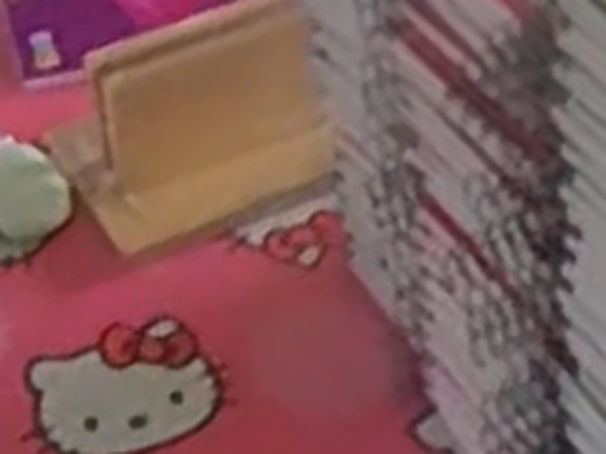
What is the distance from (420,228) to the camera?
0.709 meters

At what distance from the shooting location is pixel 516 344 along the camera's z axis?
63.4 centimetres

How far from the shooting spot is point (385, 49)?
2.152 feet

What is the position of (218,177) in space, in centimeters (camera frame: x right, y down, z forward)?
(-4.1, -2.4, 85.4)

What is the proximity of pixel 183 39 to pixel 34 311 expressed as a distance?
5.79 inches

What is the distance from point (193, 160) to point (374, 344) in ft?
0.443

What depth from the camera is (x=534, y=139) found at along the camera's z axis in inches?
22.74

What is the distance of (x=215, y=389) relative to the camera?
771mm

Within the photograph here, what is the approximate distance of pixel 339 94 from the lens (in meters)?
0.756

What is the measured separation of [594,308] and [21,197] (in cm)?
33.9

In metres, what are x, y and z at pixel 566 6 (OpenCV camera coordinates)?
(0.077, -0.065, 0.525)

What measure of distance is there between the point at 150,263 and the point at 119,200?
0.137ft

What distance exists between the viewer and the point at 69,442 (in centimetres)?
75.3

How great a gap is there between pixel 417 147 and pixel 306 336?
0.490 feet

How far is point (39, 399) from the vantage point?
76.9 cm

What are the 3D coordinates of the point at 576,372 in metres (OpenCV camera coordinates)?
(0.094, 0.050, 0.628)

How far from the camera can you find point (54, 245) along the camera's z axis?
0.837 m
